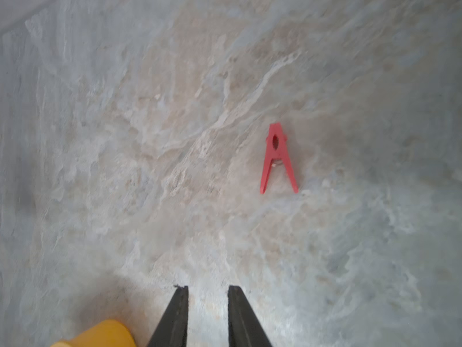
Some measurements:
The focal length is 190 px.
<question>What's the left-right and up-down distance between where the gripper is pointing and the red pin at (x=278, y=153)?
(A) 5.6 cm left, 3.7 cm up
(B) 5.6 cm right, 3.7 cm down
(C) 5.6 cm left, 3.7 cm down
(D) 5.6 cm right, 3.7 cm up</question>
<answer>D</answer>
<question>Advance the TCP 4 cm along its approach direction: would it remain short of the red pin at (x=278, y=153)?
(A) Yes
(B) No</question>
<answer>A</answer>
